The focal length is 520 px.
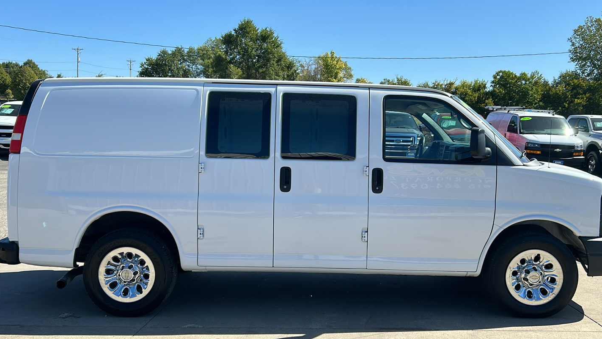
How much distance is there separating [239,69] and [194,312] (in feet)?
182

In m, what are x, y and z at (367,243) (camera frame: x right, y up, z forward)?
(0.62, -0.69, 4.82)

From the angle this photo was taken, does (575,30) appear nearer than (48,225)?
No

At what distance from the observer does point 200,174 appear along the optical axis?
480cm

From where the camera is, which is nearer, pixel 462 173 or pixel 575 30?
pixel 462 173

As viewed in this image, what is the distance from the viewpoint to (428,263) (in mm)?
4881

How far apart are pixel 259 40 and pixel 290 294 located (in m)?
56.4

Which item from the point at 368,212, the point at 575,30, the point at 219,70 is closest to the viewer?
the point at 368,212

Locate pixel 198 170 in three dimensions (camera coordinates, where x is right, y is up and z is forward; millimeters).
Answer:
(-938, -12, 4804)

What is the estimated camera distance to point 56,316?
4969 millimetres

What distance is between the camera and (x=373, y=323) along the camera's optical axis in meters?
4.82

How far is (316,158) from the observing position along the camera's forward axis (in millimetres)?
4817

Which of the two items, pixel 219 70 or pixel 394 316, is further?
pixel 219 70

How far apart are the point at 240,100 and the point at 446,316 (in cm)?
286

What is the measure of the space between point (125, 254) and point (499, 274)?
3482mm

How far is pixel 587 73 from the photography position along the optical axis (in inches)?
1484

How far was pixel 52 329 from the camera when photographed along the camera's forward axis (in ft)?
15.2

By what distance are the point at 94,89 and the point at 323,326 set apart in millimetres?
3079

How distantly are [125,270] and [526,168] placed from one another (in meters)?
3.84

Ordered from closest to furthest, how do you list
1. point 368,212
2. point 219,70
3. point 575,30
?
point 368,212 < point 575,30 < point 219,70

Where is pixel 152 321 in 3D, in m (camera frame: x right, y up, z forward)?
(-1.37, -1.41, 4.86)

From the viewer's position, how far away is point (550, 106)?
37522mm

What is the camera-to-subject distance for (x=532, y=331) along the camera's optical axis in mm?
4641
